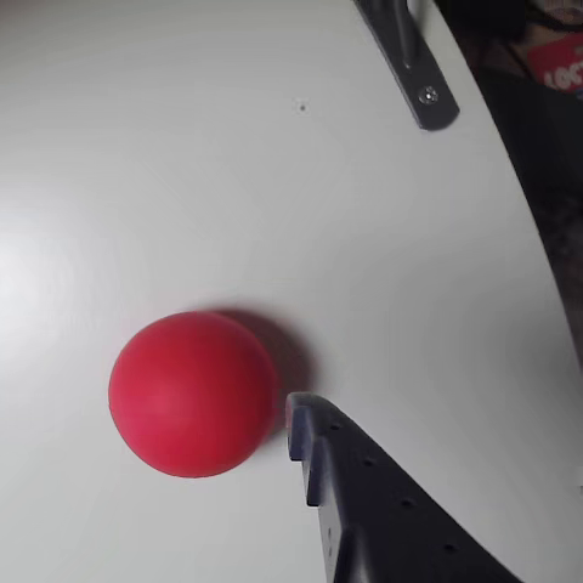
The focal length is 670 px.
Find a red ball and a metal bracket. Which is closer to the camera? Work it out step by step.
Red ball: at (192, 394), depth ≈ 20.8 cm
Metal bracket: at (419, 78), depth ≈ 24.4 cm
Comparison: 20.8 < 24.4
Closer: red ball
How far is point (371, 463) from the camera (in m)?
0.11
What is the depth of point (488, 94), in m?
0.39
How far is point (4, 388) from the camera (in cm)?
26.2
